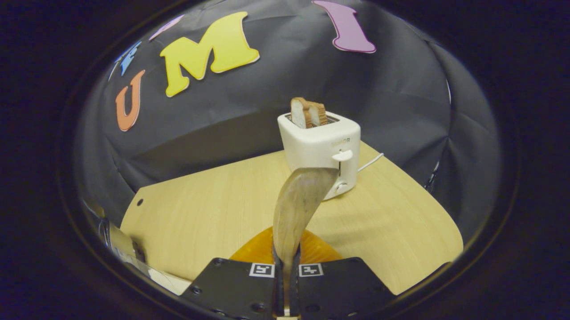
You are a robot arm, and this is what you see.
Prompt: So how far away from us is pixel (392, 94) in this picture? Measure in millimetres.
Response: 324

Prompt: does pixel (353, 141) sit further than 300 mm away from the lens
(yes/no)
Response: No.

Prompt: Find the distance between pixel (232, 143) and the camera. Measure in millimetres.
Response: 459

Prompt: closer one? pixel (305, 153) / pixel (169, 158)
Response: pixel (305, 153)

